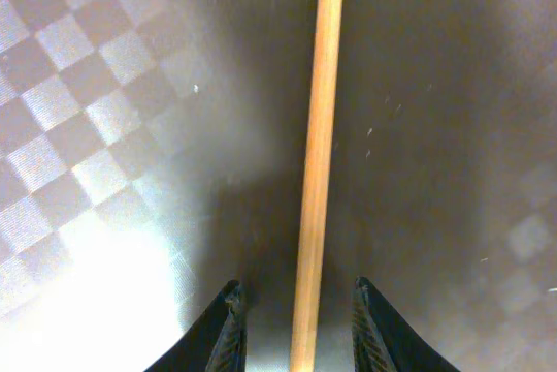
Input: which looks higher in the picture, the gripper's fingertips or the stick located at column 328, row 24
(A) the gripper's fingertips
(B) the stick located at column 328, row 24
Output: (B) the stick located at column 328, row 24
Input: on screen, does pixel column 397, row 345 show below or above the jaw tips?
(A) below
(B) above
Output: (A) below
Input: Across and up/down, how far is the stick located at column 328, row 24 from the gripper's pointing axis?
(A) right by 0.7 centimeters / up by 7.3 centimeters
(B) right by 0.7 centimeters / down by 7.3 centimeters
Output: (A) right by 0.7 centimeters / up by 7.3 centimeters
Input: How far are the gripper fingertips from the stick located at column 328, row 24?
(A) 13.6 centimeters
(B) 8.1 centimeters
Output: (B) 8.1 centimeters
